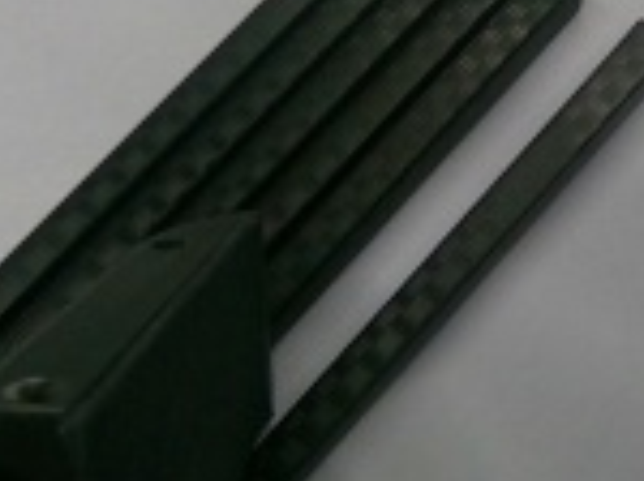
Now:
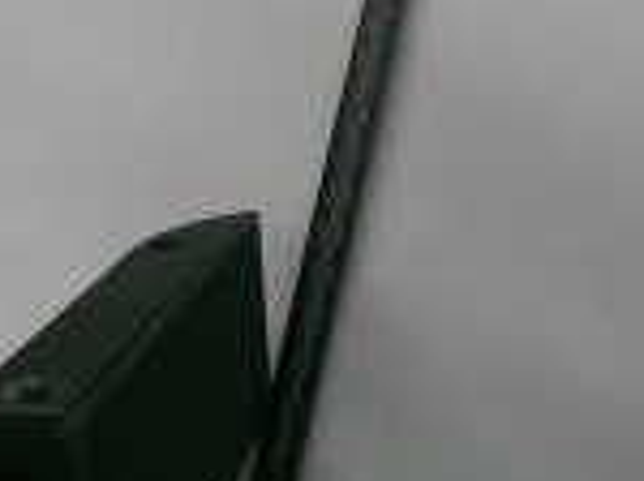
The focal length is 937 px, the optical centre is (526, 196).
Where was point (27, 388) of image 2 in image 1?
on the gripper
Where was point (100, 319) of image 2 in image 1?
on the gripper
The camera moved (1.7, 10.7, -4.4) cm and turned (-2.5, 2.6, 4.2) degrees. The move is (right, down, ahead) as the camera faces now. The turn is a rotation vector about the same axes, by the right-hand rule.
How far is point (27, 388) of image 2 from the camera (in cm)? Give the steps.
Same point in image 1: it moves with the camera, so can't triangulate
Depth by eye ≈ 6.0 cm
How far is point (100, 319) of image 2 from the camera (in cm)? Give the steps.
Same point in image 1: it moves with the camera, so can't triangulate
Depth by eye ≈ 6.9 cm
